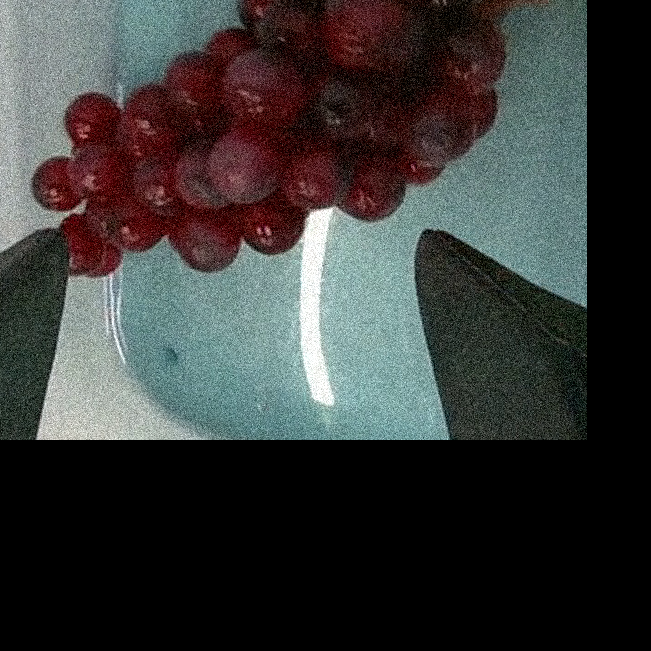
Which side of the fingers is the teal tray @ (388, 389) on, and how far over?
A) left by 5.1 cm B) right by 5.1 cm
B) right by 5.1 cm
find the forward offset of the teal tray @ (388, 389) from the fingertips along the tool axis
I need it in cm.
1.8 cm
